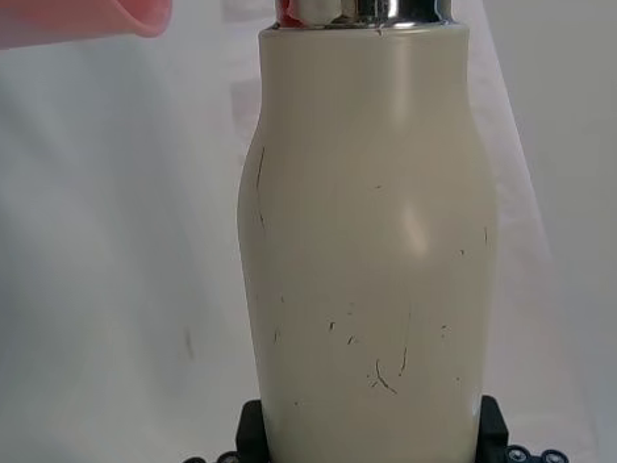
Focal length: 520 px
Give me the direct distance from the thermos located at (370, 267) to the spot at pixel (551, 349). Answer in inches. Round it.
18
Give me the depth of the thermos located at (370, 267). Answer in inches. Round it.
4
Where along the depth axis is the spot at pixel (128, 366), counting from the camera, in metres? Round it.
0.26
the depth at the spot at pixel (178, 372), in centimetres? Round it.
31
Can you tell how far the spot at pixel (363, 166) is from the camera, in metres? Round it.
0.10
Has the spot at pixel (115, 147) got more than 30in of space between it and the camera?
no
